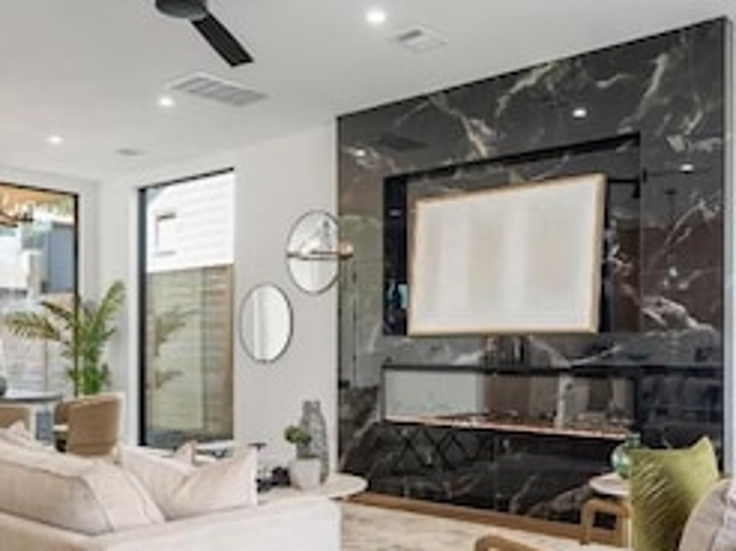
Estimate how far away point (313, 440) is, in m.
4.17
